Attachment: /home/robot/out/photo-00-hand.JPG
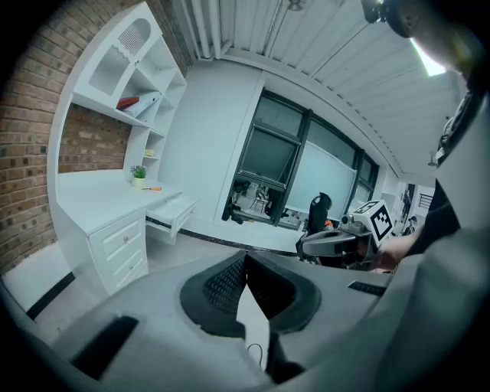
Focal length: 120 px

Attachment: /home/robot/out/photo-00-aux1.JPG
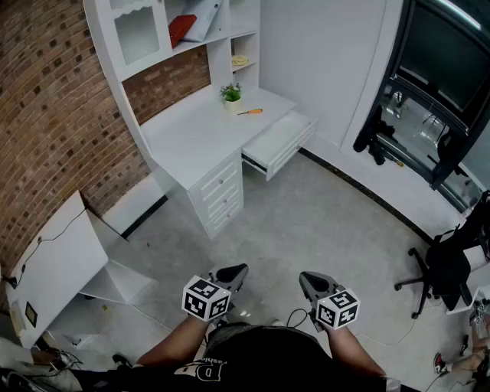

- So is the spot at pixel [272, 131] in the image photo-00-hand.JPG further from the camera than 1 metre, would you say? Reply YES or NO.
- YES.
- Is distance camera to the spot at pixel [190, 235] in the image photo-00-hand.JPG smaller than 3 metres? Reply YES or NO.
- YES.
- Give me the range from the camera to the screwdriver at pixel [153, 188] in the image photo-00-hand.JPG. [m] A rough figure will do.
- About 0.8 metres.
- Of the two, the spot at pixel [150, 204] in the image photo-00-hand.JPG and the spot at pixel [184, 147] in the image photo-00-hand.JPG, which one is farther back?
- The spot at pixel [184, 147] in the image photo-00-hand.JPG.
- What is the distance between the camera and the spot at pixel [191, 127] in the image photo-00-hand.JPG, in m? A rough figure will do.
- About 1.3 metres.
